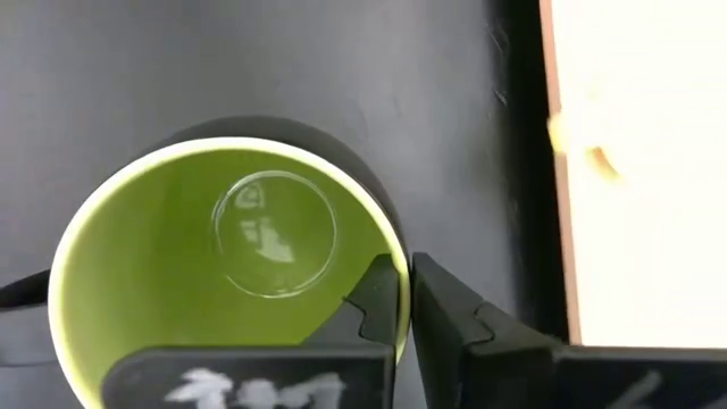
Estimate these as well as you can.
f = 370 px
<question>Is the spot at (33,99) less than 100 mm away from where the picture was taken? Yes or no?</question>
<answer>No.</answer>
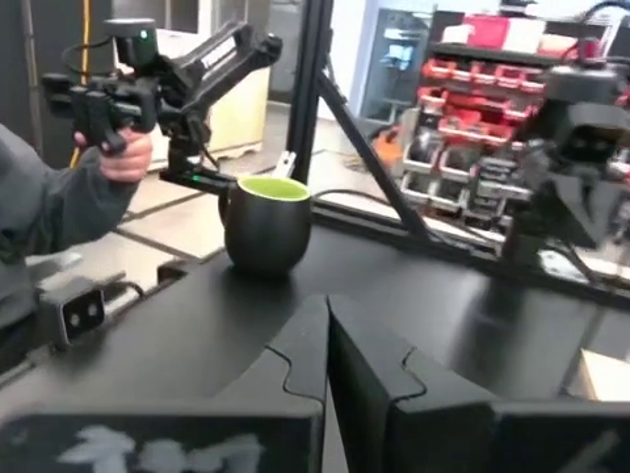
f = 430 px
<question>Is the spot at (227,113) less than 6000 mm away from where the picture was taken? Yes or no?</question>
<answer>Yes.</answer>
